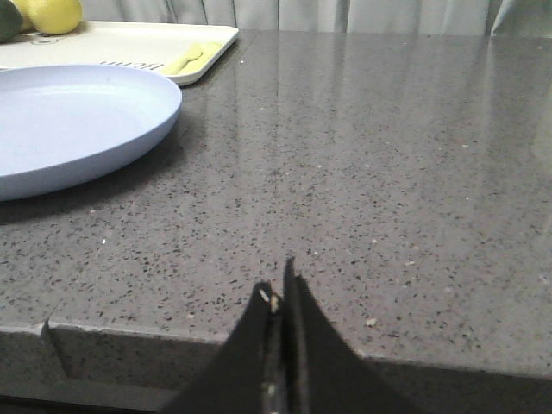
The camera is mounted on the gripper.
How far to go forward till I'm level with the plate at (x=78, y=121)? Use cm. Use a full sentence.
Only counting the approach direction, the plate at (x=78, y=121) is forward of the fingertip plane by 26.3 cm.
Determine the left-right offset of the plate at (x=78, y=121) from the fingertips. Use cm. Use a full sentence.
Measured sideways from the fingers, the position of the plate at (x=78, y=121) is 17.0 cm left.
